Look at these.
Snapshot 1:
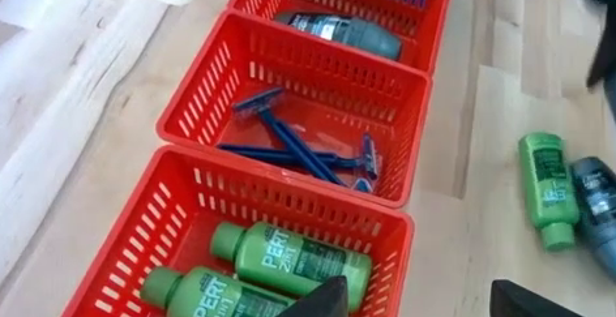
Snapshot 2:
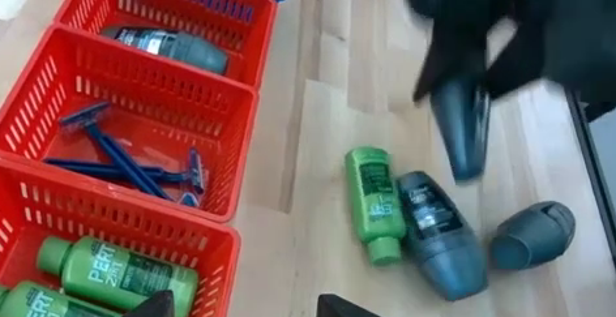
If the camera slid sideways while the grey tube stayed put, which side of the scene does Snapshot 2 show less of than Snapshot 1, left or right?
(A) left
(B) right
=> A
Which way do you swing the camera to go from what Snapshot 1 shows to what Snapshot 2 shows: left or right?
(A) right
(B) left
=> A
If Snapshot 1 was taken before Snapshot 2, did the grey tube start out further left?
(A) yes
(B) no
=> B
